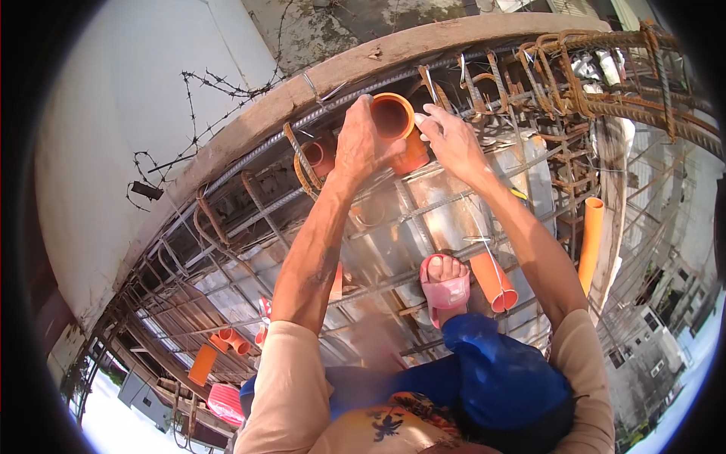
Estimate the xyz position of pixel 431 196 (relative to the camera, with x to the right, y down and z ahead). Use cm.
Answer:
(10.4, -6.5, 44.3)

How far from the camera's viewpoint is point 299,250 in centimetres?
29.3

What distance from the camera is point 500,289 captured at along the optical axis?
465 millimetres

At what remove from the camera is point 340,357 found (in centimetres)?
65.8

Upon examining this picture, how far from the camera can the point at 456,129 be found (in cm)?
27.1

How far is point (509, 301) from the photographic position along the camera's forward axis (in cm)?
46.4

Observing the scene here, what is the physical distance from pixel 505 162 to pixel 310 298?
430mm

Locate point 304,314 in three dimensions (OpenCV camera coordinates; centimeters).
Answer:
(-8.9, 10.3, 26.3)

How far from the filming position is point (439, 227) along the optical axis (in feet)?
1.572

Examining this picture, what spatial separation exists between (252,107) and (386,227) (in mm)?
341

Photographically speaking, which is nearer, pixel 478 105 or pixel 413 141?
pixel 478 105

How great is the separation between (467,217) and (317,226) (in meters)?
0.326

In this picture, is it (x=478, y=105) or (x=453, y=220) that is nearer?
(x=478, y=105)

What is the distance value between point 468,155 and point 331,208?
0.644 feet

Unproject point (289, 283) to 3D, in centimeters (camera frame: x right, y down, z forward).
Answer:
(-10.8, 6.5, 26.7)

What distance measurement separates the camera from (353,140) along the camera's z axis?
0.320m

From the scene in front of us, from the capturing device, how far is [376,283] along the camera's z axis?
0.484 meters

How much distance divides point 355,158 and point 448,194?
0.684ft

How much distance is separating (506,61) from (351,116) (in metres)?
0.355

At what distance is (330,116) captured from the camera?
1.756 feet
